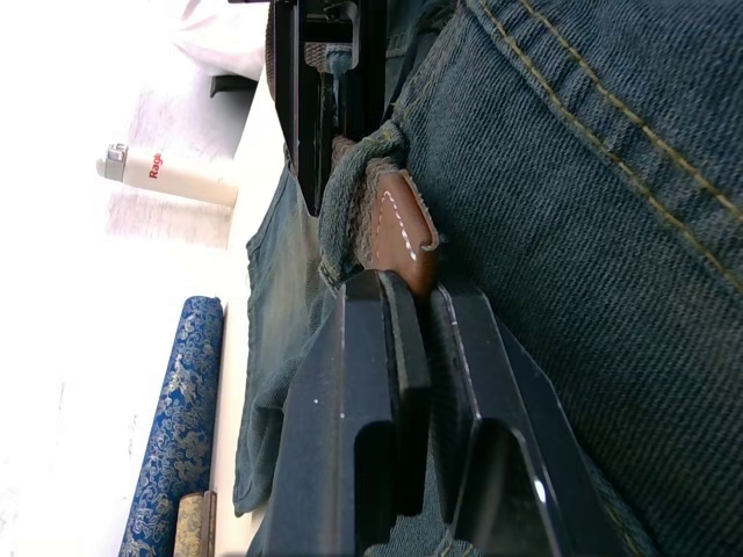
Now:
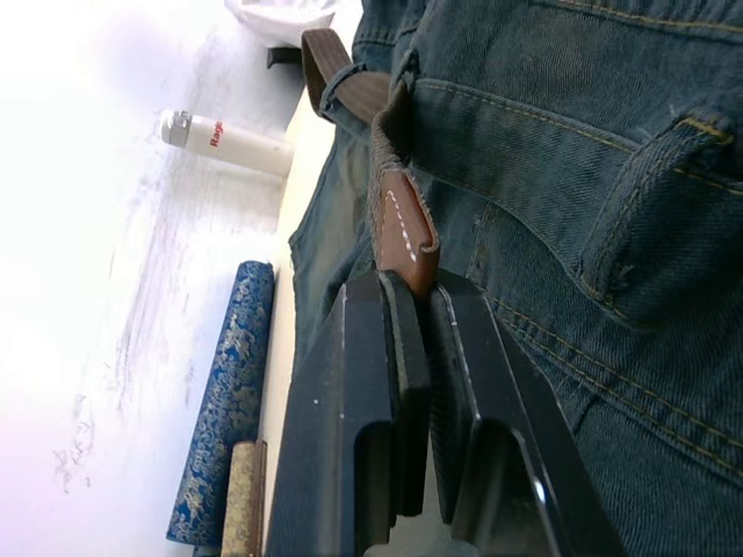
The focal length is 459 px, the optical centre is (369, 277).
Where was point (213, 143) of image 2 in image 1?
[152, 175]
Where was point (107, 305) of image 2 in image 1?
[37, 354]
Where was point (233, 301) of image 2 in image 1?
[178, 340]
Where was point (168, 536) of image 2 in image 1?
out of view
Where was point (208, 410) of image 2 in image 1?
[151, 462]
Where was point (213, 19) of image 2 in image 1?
[153, 49]
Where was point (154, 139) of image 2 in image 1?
[90, 173]
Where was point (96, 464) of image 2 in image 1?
[22, 536]
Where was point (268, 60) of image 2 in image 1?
[212, 89]
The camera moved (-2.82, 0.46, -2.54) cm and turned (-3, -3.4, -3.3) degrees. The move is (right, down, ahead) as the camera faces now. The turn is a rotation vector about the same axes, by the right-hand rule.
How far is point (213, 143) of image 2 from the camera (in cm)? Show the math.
In image 1: (152, 175)
Lens distortion: small
Without the rotation = (152, 175) rotated by (3, 3.4, 3.3) degrees = (189, 141)
Shift in x = 189 - 213 = -24 px
Pixels from centre = 189 - 369 = -180 px
Depth = (focal length · move right - pixels from centre · move ahead) / shift = (459 · (-2.82) - (-180) · (-2.54)) / (-24) = (-1294.38 - 457.2) / (-24) = -1751.58 / (-24) = 73.0 cm
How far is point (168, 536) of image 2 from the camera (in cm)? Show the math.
In image 1: out of view, so can't triangulate
Depth ≈ 51.0 cm
